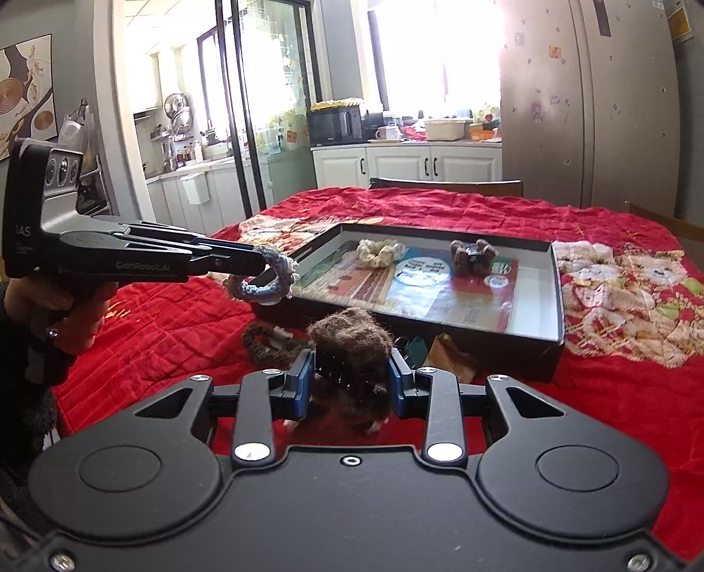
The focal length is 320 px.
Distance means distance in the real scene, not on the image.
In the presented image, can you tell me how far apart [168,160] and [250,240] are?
145.83 inches

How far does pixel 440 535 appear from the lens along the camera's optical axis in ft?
0.118

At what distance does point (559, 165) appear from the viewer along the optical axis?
3.840ft

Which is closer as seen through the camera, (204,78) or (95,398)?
(95,398)

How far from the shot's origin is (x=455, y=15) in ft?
5.446

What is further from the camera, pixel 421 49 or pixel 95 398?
pixel 421 49

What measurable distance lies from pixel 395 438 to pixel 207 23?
4077 millimetres

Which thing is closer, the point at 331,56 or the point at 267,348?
the point at 267,348

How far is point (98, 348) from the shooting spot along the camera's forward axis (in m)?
0.321

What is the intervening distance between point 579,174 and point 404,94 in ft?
4.987

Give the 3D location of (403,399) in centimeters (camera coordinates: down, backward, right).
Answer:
(3.8, -9.5, 1.6)

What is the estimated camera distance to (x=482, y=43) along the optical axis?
1672mm

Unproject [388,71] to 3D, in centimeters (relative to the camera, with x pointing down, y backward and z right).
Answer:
(-157.9, -215.0, 29.8)

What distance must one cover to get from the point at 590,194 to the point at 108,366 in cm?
164.9

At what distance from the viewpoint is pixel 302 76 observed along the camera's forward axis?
2.222 m

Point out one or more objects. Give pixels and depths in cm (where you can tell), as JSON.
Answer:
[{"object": "fuzzy brown scrunchie", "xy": [352, 339], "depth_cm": 12.6}, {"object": "box", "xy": [556, 299]}, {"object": "red quilt", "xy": [616, 396], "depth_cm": 18.4}, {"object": "brown wrapper", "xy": [453, 357], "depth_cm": 22.1}]

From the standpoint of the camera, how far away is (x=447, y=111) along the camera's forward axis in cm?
197.7

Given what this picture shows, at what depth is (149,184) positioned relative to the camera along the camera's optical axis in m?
3.211
